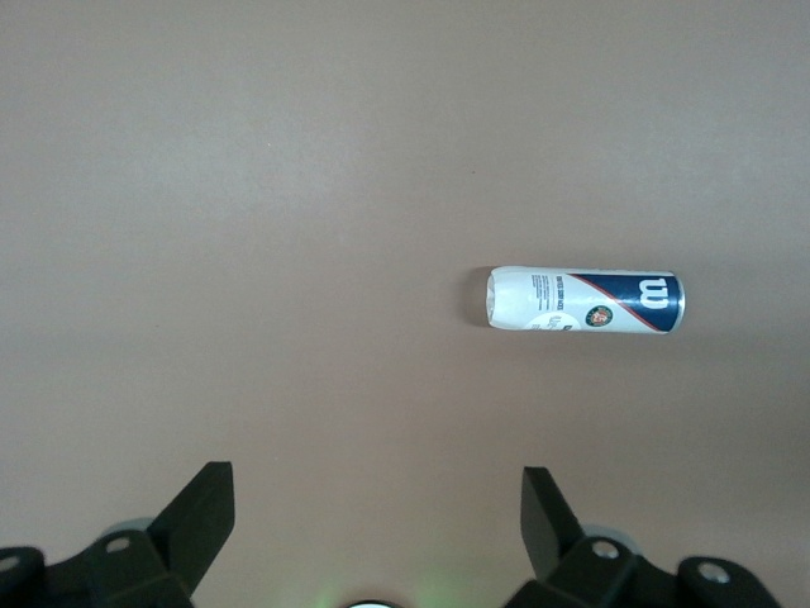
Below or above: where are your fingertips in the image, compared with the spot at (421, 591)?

In the image, the fingertips are above the spot at (421, 591).

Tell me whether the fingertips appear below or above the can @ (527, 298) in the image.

In the image, the fingertips are below the can @ (527, 298).

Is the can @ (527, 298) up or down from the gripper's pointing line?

You'd move up.

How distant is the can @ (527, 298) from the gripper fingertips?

My estimate: 16.1 inches.

